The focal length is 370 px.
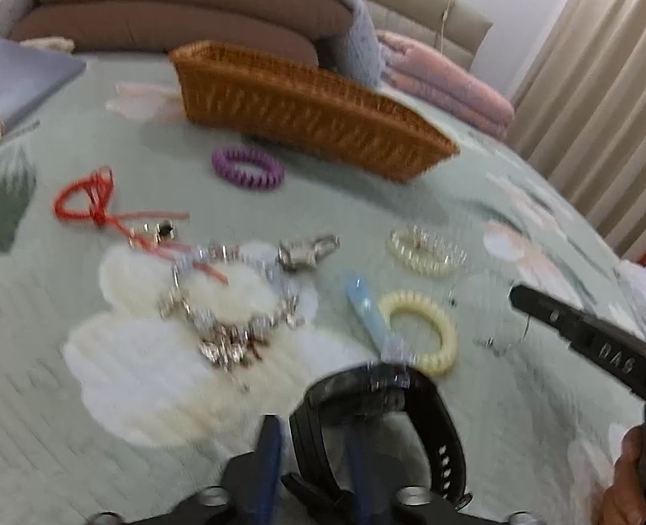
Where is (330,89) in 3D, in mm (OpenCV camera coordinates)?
(10, -227, 440)

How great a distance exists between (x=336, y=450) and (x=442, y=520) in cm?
7.3

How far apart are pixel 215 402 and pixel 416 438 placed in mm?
89

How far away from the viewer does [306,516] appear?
0.104 m

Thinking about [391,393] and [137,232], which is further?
[137,232]

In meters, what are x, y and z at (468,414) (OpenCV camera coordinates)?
(0.077, 0.076, 0.168)

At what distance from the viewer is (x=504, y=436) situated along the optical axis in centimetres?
16.6

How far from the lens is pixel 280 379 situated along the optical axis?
145 millimetres

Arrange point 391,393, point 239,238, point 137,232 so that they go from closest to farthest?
point 391,393, point 137,232, point 239,238

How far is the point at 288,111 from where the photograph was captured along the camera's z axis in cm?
29.9

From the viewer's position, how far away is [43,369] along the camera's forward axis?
0.104m

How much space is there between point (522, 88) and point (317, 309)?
2552mm

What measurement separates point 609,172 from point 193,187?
1.992 m

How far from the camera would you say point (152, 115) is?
0.306 metres

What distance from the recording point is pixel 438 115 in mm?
1135

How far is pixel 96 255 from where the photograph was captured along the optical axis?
15.6cm

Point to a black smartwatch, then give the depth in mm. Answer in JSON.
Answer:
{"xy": [420, 417], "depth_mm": 115}

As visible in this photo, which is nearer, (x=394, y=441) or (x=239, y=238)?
(x=394, y=441)
